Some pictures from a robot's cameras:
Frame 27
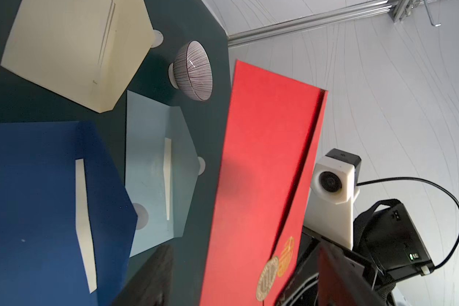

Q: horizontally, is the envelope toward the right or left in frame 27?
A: Left.
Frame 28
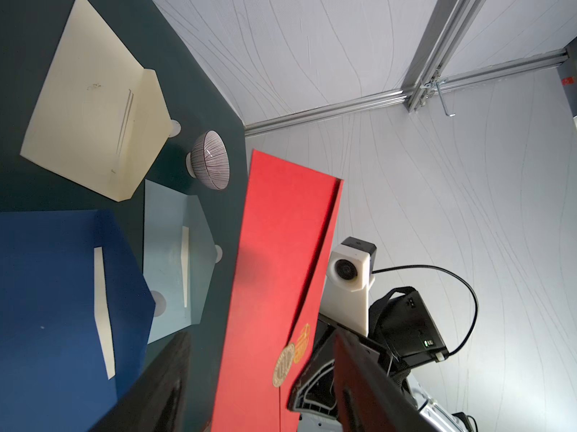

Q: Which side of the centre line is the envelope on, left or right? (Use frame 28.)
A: Left.
